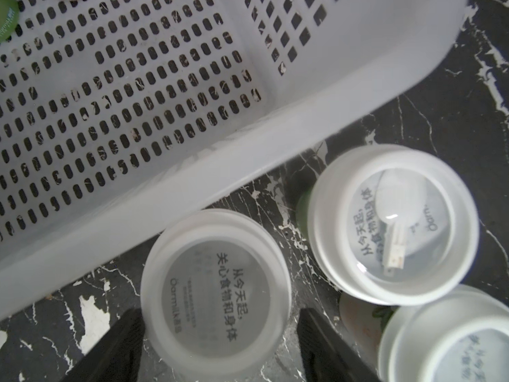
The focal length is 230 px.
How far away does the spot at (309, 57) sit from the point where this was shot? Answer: The spot at (309, 57) sits about 13.9 cm away.
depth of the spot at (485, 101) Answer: Around 20.9 cm.
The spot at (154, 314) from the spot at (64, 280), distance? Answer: Close to 4.4 cm.
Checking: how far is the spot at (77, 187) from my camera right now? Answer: Somewhere near 15.6 cm.
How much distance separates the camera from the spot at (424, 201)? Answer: The depth is 12.1 cm.
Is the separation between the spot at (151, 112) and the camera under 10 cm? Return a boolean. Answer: False
